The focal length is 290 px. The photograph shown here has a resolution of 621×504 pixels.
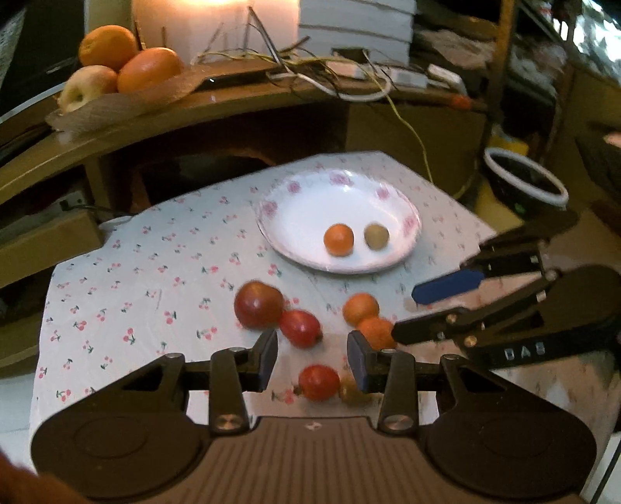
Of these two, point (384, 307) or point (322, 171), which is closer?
point (384, 307)

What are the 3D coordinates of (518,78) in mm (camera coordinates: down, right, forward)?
(-526, 568, 509)

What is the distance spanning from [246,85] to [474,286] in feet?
1.40

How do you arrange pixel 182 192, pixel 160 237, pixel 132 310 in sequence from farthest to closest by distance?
1. pixel 182 192
2. pixel 160 237
3. pixel 132 310

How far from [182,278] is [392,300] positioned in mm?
206

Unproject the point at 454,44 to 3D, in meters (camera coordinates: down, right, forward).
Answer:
(-0.633, 0.399, 0.553)

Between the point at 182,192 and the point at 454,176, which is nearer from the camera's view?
the point at 182,192

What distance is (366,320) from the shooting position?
21.7 cm

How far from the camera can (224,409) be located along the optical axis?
0.06 m

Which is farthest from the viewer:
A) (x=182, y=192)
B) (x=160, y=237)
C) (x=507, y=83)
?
(x=507, y=83)

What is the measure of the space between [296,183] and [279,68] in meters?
0.26

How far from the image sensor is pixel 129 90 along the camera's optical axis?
23.0 centimetres

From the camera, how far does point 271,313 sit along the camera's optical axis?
0.22m

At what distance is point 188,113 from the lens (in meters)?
0.29

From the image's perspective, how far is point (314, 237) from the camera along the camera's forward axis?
30.8cm

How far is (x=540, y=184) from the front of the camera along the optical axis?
1.954 ft

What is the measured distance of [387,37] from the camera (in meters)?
0.62

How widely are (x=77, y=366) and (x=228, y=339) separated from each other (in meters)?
0.15

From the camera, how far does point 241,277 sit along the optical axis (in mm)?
273

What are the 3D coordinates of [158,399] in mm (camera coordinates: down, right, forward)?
(33, -39, 60)

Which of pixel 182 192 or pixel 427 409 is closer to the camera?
pixel 427 409

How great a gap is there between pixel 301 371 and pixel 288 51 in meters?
0.61

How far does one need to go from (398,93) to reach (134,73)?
1.397ft
